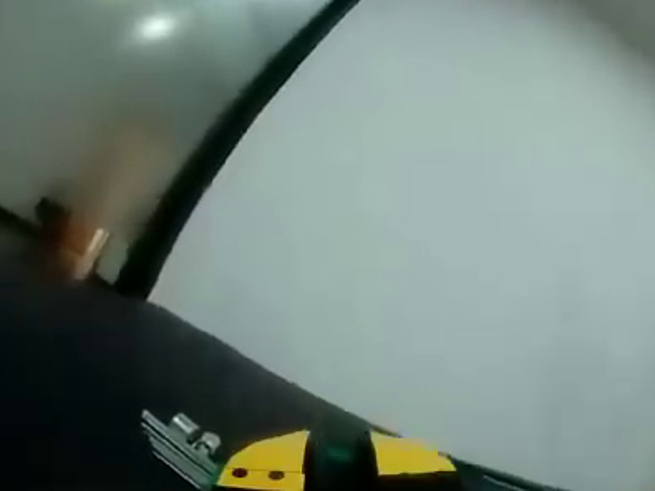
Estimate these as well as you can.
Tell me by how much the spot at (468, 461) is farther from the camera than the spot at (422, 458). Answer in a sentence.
The spot at (468, 461) is farther by 470mm.
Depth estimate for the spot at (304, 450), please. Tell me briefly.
About 95mm.
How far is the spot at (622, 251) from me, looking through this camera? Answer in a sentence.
It's 657mm away.
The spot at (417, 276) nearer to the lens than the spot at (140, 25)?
no
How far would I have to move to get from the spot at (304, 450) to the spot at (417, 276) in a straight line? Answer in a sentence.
That's roughly 596mm.
